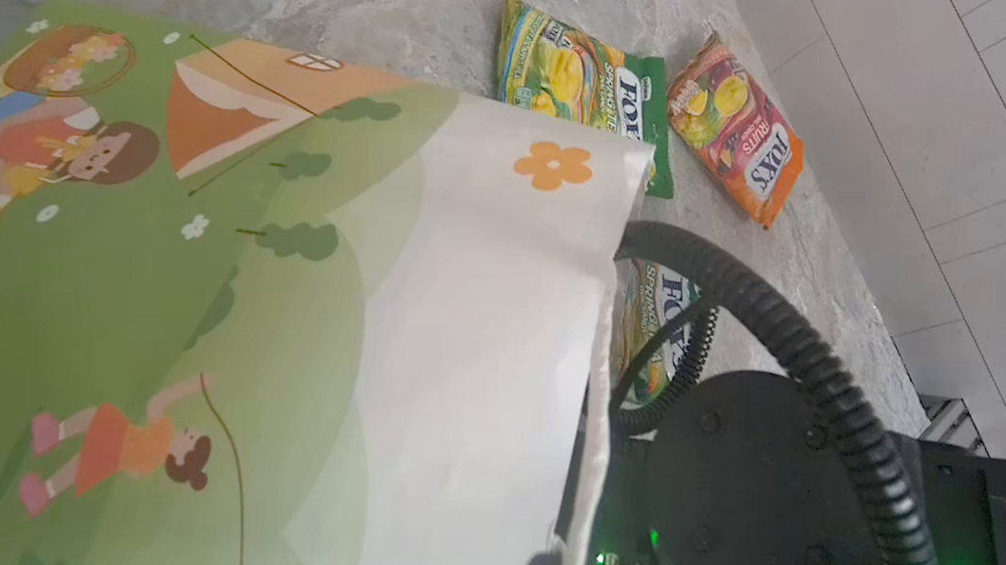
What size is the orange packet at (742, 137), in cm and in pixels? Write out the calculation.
Real size ~ 15.6 cm
Edge pixels: (683, 68), (789, 192)
Size in the image = sqrt((789 - 683)**2 + (192 - 68)**2) = 163 px
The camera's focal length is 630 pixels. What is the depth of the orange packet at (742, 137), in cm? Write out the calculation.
Distance from the camera = focal length * real size / size in the image = 630 * 15.6 / 163 = 60.3 cm
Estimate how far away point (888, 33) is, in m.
0.685
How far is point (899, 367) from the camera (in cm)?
67.8
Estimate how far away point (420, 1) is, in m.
0.492
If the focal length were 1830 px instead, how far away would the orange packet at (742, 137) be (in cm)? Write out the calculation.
Distance from the camera = focal length * real size / size in the image = 1830 * 15.6 / 163 = 175.1 cm
